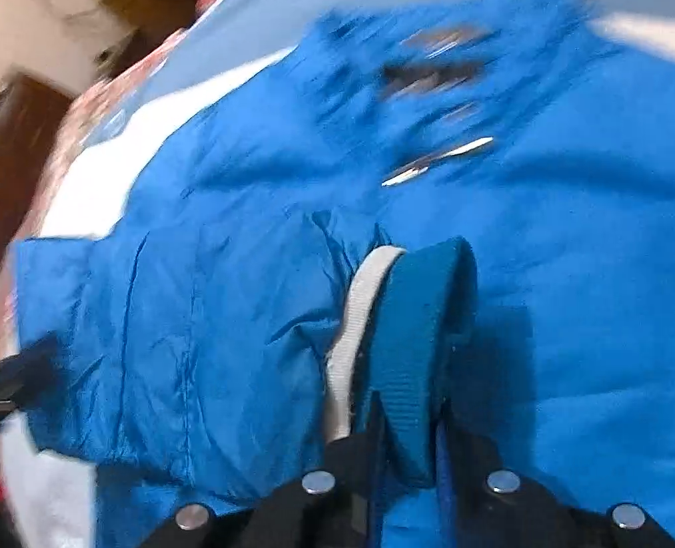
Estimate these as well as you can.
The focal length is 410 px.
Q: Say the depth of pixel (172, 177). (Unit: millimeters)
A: Pixel (172, 177) sits about 290 mm away.
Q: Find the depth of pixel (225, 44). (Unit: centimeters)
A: 36.0 cm from the camera.
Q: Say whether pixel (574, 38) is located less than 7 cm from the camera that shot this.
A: No
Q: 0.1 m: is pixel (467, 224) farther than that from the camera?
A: Yes
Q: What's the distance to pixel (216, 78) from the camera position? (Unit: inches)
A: Close to 13.5 in.
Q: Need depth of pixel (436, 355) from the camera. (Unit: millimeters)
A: Roughly 120 mm from the viewpoint.
